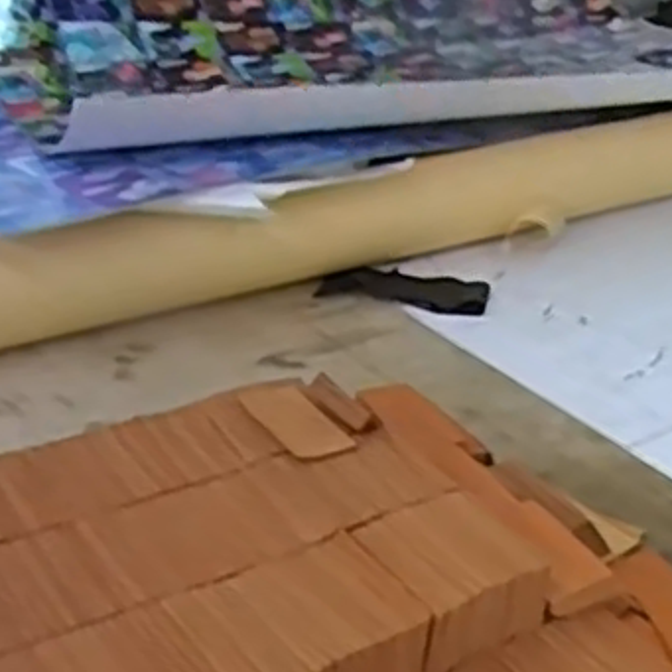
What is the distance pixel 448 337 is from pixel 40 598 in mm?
502

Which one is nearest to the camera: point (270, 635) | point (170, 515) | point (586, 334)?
point (270, 635)

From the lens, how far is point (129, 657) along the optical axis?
514 millimetres

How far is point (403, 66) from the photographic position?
4.750 ft

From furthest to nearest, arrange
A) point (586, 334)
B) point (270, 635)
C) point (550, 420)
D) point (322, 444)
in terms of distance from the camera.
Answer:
point (586, 334) → point (550, 420) → point (322, 444) → point (270, 635)

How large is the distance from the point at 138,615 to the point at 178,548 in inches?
1.86

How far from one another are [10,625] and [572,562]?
27.8cm

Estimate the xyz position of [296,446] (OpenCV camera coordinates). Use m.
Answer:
(-0.022, 0.063, 0.667)

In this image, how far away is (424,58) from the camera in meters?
1.47

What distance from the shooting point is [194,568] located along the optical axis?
566mm

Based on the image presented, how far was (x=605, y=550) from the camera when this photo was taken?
0.70m

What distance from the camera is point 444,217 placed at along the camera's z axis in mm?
1101

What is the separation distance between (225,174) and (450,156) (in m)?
0.23

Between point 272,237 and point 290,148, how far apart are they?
92 millimetres

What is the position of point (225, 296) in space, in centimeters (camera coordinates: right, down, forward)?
(-9.4, -3.3, 102.3)

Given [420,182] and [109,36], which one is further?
[109,36]

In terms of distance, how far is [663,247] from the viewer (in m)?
1.15

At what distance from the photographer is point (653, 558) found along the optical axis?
0.70 metres

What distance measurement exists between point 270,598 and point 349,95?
0.62 meters

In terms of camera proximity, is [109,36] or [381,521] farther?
[109,36]

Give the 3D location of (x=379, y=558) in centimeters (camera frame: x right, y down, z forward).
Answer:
(2.2, 11.2, 58.2)

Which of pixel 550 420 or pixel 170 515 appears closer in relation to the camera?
pixel 170 515

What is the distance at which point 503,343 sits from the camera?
3.188 ft
